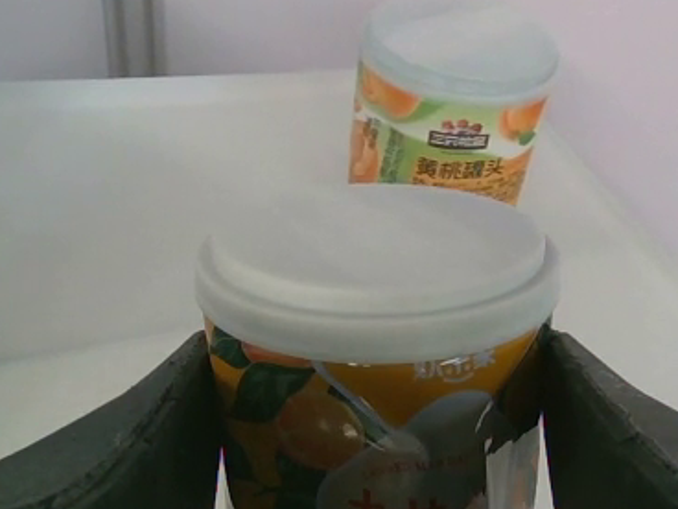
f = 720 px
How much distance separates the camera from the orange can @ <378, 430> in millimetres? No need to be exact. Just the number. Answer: 107
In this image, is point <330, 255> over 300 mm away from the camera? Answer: no
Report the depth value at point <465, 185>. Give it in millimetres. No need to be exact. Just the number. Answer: 268
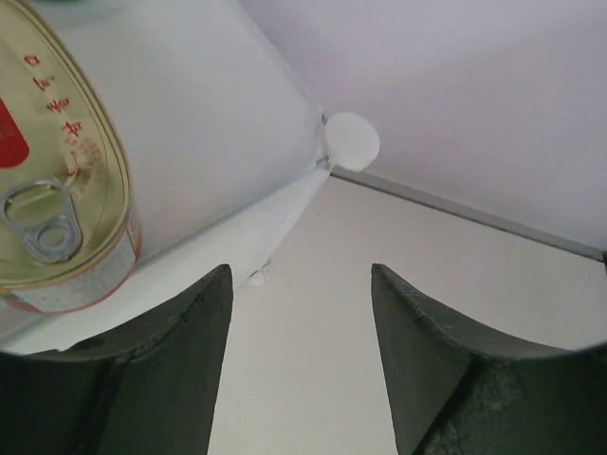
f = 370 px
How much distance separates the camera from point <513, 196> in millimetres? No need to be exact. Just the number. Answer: 625
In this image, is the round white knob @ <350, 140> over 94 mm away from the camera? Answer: yes
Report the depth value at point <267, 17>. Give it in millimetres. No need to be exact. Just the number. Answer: 396
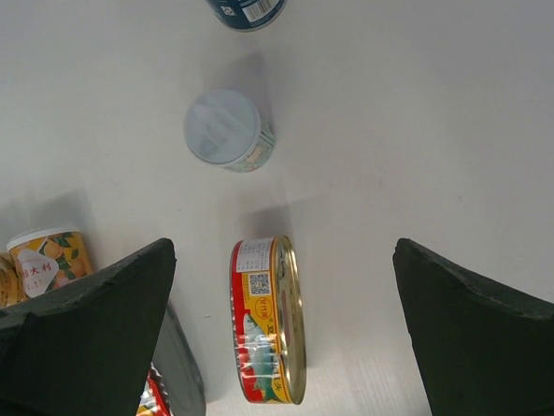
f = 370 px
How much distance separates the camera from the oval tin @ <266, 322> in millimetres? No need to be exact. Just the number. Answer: 296
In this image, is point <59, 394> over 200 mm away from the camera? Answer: no
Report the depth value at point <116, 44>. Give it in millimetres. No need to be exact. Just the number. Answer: 418
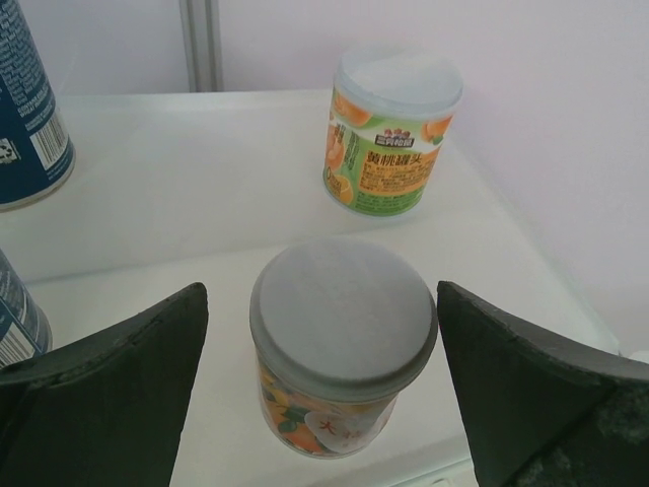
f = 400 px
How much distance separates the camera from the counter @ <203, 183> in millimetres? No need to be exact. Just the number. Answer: 268
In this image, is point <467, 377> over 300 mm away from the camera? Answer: no
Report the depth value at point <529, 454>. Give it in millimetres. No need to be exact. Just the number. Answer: 82
